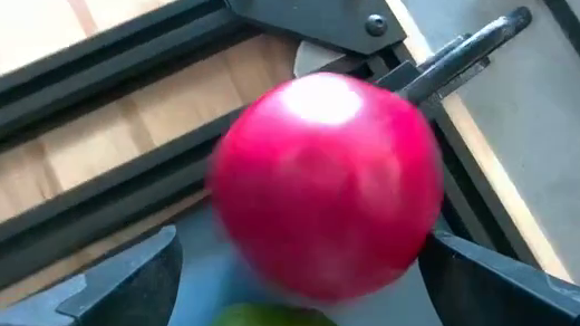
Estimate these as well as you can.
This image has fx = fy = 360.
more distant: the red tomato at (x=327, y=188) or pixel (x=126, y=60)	pixel (x=126, y=60)
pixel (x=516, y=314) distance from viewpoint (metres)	0.070
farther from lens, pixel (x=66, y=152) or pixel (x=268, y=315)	pixel (x=66, y=152)
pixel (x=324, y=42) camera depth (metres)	0.156
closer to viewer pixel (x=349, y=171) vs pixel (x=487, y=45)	pixel (x=349, y=171)
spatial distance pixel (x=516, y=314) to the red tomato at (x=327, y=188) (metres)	0.044
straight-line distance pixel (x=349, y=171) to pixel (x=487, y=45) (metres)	0.100
